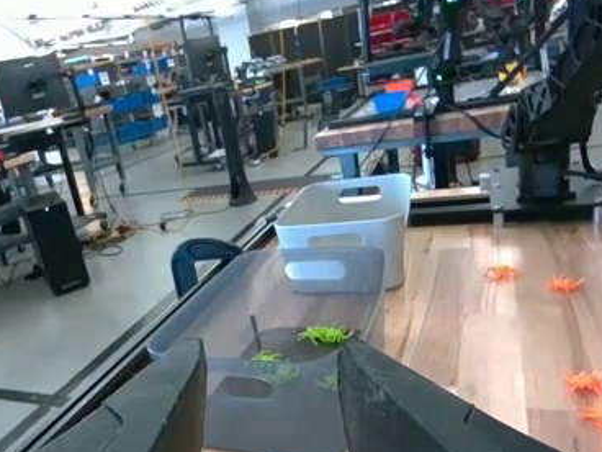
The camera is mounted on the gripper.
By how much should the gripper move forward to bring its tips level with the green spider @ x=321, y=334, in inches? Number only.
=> 13
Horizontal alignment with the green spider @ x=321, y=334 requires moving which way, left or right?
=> right
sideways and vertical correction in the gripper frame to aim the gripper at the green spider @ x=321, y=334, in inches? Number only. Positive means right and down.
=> 3, 6
